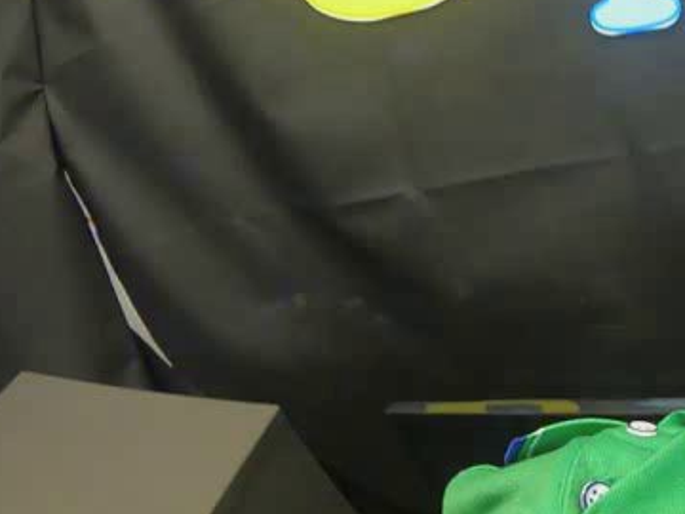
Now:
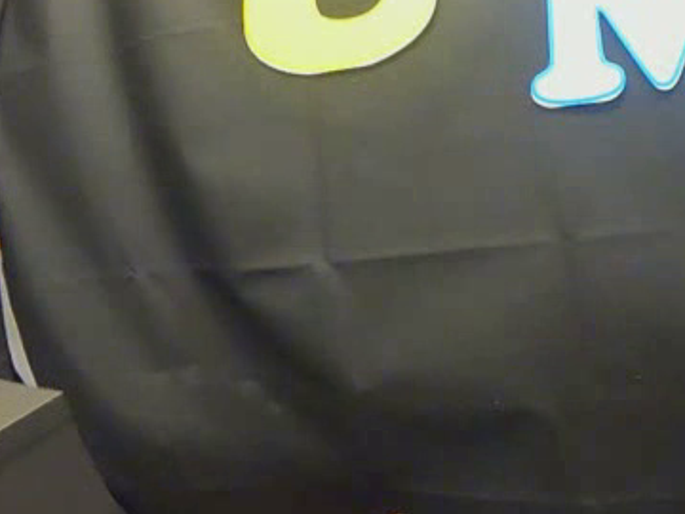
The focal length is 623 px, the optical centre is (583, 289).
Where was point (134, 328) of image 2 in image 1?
[241, 267]
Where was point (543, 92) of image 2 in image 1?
[603, 21]
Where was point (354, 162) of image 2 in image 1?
[432, 99]
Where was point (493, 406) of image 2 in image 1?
[582, 303]
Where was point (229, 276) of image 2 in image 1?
[325, 211]
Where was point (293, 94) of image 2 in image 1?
[360, 40]
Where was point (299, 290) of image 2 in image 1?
[394, 216]
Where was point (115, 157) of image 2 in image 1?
[191, 118]
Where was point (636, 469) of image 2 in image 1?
out of view
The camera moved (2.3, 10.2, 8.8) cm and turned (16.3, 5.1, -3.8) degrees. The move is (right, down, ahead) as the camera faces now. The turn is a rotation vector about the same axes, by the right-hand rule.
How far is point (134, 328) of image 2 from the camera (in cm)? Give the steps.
Match in image 1: (241, 267)
Lens distortion: too large to triangulate
Depth ≈ 73.5 cm
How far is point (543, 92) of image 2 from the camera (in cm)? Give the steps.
Match in image 1: (603, 21)
Lens distortion: too large to triangulate
Depth ≈ 70.0 cm
